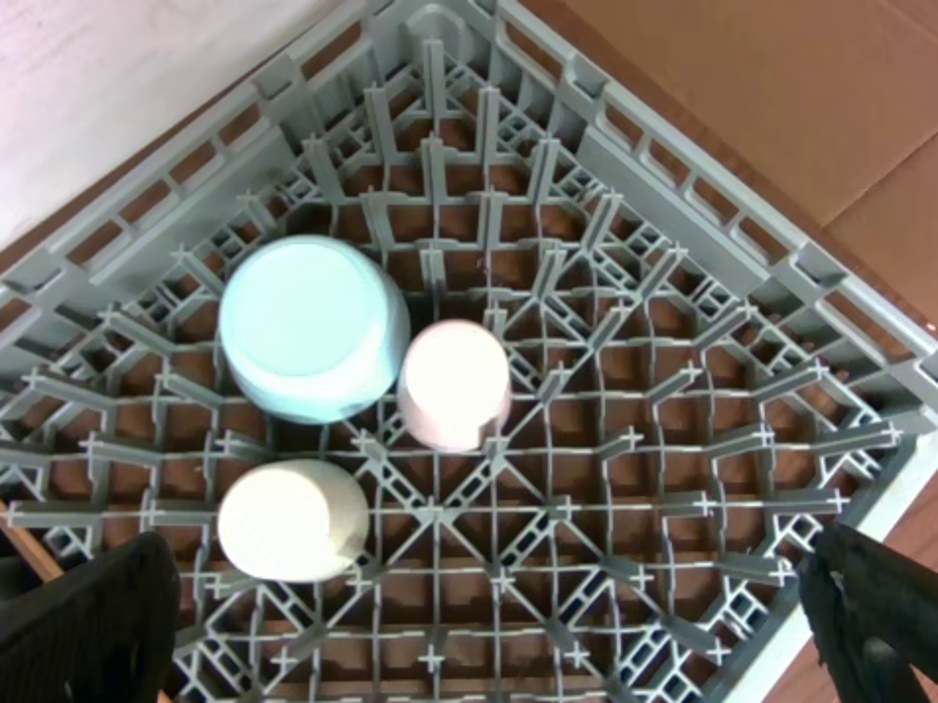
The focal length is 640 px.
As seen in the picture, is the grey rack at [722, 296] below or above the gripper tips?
above

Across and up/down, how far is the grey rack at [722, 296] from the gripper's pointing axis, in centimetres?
right by 17.1, down by 8.3

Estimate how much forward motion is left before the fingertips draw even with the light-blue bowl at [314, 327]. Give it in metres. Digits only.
0.267

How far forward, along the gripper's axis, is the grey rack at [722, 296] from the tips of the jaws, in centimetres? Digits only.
36.5

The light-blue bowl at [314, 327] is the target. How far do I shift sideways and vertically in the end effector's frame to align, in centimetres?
left by 9.7, down by 6.9

